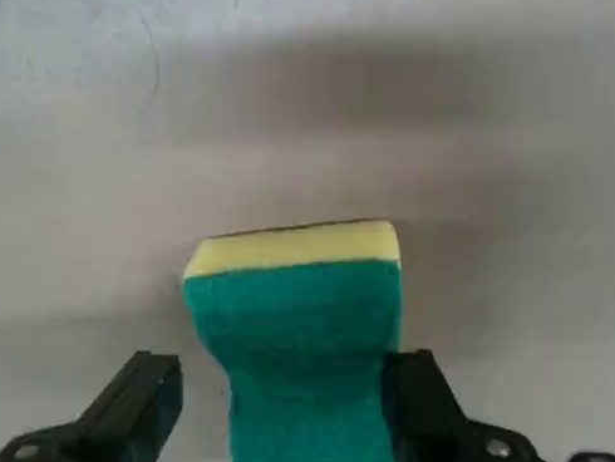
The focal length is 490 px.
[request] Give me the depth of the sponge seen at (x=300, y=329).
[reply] The camera is 0.153 m from the sponge seen at (x=300, y=329).
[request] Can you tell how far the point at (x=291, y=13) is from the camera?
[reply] Around 0.144 m.
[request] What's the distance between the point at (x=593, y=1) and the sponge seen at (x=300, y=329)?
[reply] That's roughly 0.131 m.
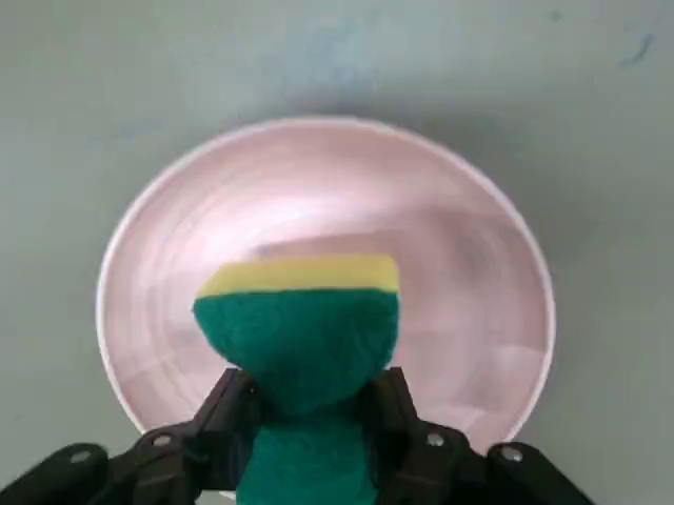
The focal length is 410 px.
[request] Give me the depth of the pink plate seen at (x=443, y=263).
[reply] The camera is 0.185 m from the pink plate seen at (x=443, y=263).
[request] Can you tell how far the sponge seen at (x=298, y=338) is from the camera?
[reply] Around 0.127 m.
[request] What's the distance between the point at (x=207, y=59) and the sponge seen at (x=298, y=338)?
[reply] That's roughly 0.119 m.
